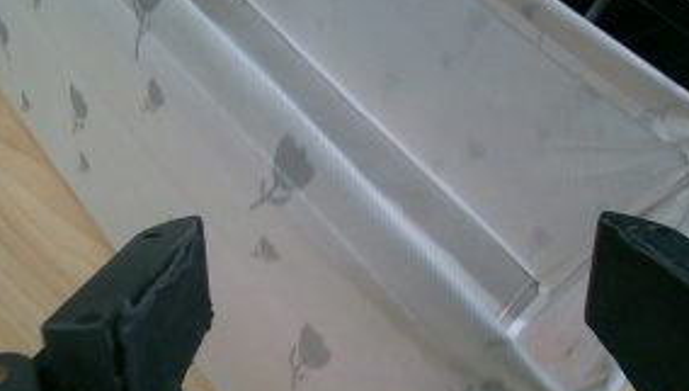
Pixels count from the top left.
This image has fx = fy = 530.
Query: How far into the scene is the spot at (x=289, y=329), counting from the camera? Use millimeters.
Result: approximately 217 mm
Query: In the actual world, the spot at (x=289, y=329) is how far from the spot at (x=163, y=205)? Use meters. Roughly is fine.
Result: approximately 0.09 m
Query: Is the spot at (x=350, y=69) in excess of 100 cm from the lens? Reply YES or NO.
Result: NO
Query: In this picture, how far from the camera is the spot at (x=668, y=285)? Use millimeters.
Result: approximately 74 mm
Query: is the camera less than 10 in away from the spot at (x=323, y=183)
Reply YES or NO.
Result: YES
